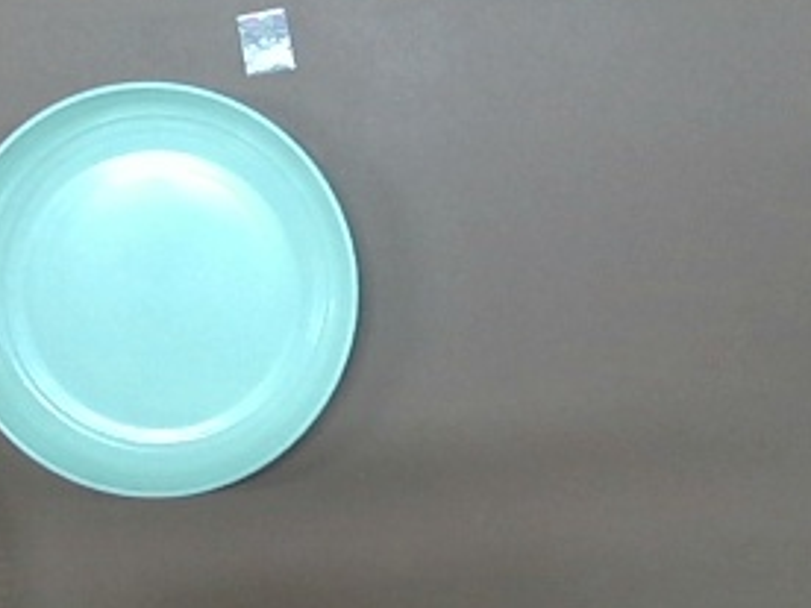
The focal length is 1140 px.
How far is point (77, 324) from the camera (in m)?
0.561
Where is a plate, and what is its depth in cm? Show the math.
Location: (151, 292)
Endpoints: (152, 83), (152, 497)
Size in the image = 497 - 83 = 414 px
Actual size: about 19.9 cm
Depth = focal length * actual size / size in the image = 1140 * 19.9 / 414 = 54.8 cm
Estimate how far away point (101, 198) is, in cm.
55.8
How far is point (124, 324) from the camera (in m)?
0.560
